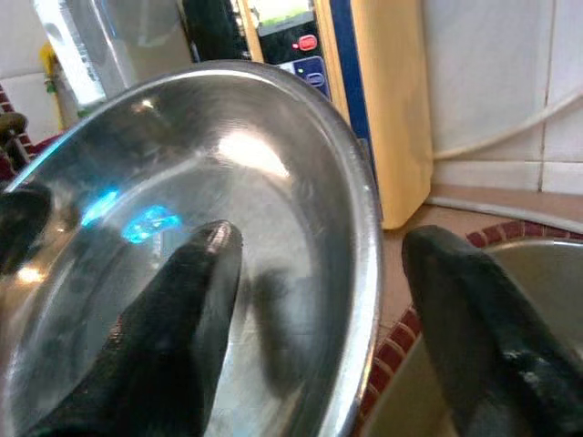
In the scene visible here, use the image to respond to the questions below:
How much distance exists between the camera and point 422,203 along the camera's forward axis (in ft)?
1.31

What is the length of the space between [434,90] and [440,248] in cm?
40.7

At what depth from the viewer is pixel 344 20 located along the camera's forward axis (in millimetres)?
296

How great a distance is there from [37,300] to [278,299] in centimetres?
11.0

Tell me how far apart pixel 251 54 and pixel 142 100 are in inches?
9.76

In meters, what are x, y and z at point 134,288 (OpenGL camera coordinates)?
(-0.064, -0.031, -0.150)

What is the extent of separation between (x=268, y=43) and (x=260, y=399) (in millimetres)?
328

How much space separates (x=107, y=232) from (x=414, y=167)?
30.4 centimetres

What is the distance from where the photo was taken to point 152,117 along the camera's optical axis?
0.509ft

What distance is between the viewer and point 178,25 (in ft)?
1.39

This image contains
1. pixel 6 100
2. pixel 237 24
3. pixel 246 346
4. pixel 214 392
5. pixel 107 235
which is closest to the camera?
pixel 214 392

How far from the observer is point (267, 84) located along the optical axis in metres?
0.12

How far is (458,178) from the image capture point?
0.46 metres

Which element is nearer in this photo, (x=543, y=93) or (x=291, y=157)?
(x=291, y=157)

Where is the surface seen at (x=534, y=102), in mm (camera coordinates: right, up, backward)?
(253, 115, -376)

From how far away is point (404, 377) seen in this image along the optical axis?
26.2 centimetres

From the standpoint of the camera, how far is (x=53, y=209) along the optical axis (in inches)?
6.30

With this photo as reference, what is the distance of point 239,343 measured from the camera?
0.12m

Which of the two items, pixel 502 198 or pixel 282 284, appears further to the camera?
pixel 502 198

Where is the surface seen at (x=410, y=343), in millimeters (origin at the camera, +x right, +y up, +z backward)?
(90, -98, -274)

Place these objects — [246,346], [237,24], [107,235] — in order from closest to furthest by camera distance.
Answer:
1. [246,346]
2. [107,235]
3. [237,24]

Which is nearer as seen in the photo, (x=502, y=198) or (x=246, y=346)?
(x=246, y=346)

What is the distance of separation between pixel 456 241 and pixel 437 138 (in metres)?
0.41
